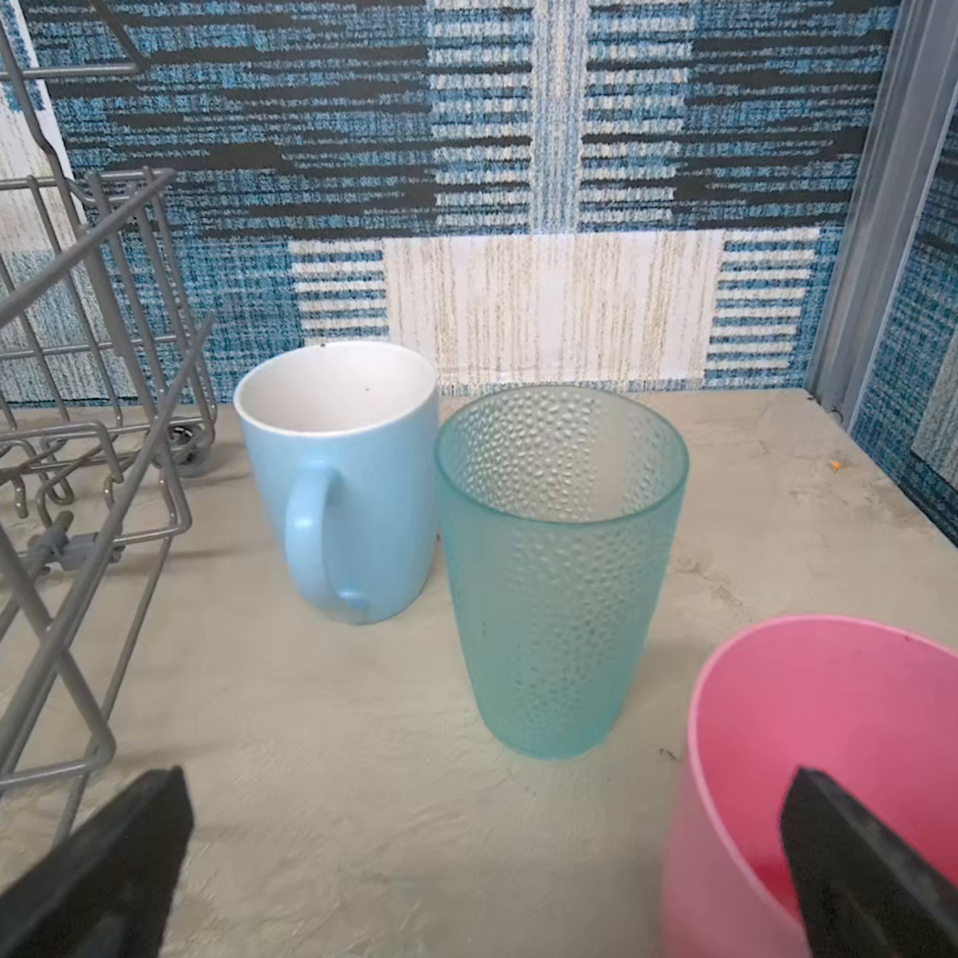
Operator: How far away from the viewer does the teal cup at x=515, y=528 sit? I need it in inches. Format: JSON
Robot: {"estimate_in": 6.5}
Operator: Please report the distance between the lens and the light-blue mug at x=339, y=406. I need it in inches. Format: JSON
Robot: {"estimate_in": 11.8}
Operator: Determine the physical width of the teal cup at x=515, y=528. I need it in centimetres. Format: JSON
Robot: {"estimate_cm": 6.7}
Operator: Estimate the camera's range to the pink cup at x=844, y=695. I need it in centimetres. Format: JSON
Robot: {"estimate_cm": 15.6}
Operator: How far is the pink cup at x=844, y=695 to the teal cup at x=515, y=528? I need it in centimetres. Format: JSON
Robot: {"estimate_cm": 9.2}
